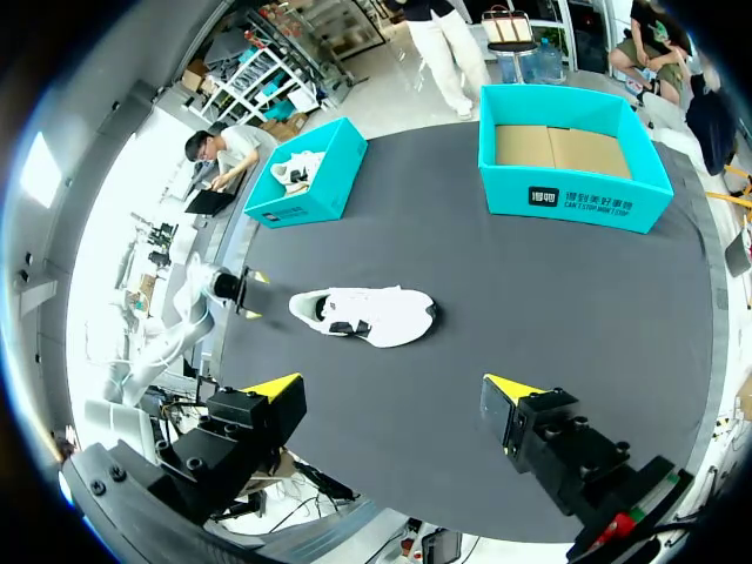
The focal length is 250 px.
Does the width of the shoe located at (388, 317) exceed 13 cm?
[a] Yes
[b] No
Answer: [b] No
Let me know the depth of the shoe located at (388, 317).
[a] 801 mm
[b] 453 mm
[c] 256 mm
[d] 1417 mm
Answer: [b] 453 mm
